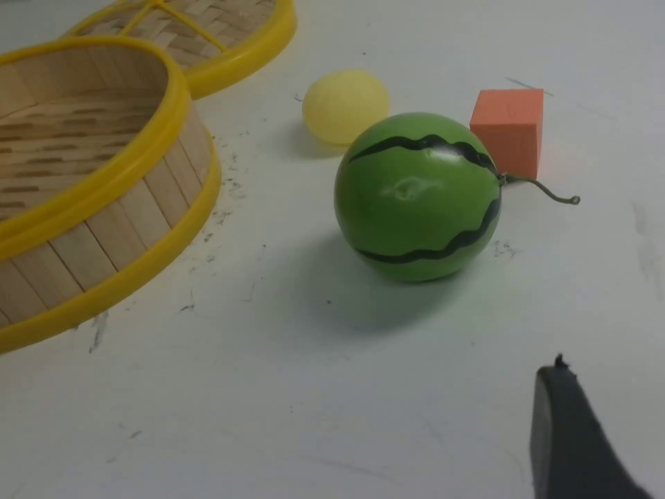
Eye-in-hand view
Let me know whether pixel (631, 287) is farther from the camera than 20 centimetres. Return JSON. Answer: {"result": true}
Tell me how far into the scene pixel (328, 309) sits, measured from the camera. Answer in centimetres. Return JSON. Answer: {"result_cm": 30.3}
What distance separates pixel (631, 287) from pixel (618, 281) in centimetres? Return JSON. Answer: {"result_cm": 0.6}
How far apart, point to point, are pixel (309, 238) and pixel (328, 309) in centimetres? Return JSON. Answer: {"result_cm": 5.5}
